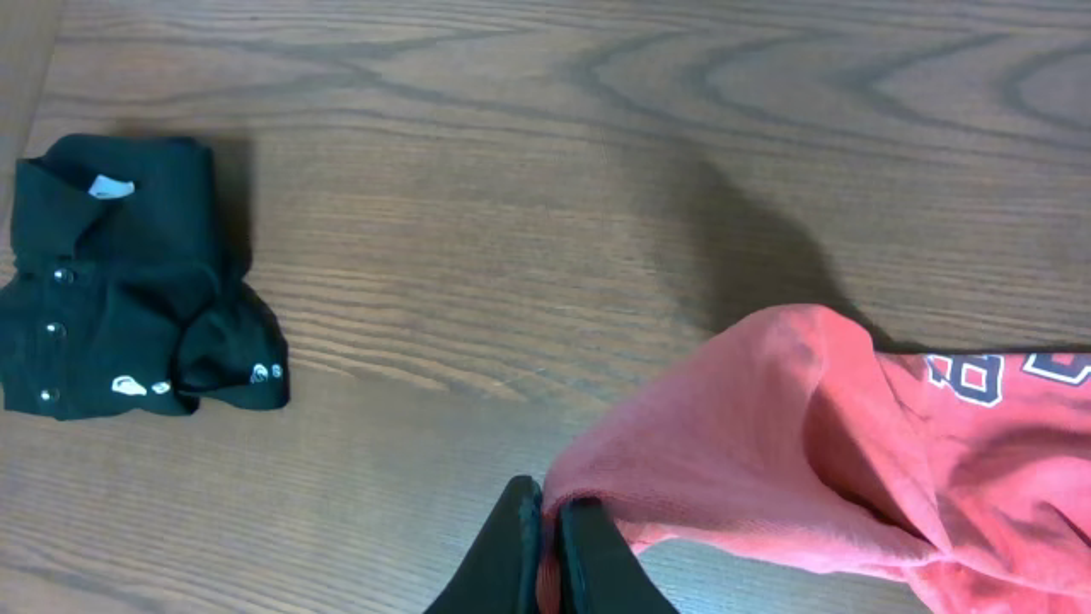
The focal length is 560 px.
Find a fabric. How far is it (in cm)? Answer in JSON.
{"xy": [138, 326], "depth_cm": 38.3}
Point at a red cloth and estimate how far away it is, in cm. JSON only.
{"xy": [820, 454], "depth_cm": 31.1}
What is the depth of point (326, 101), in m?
0.464
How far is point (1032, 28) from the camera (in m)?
0.371
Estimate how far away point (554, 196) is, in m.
0.413
